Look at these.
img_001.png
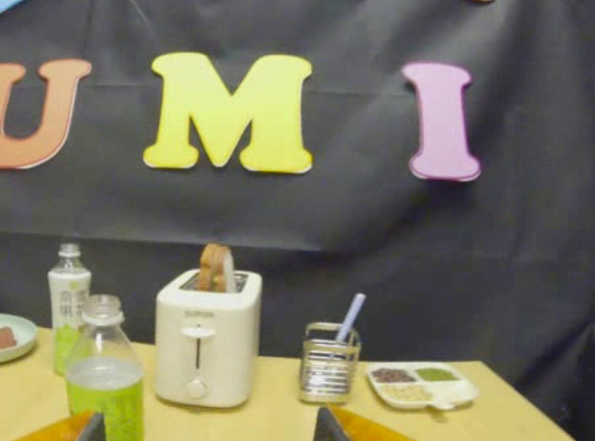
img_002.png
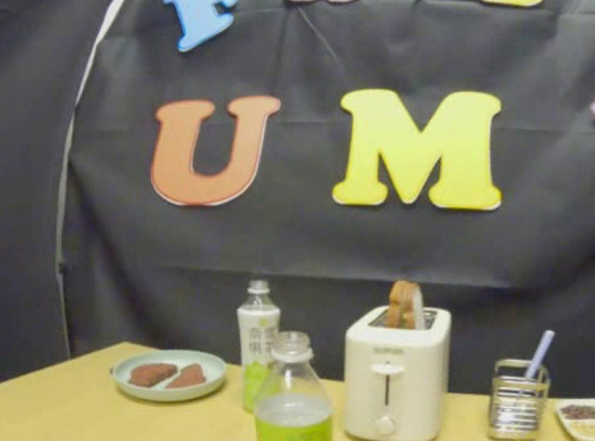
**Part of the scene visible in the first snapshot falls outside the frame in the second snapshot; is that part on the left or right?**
right

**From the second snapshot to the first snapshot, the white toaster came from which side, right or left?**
right

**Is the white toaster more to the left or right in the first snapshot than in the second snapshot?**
left

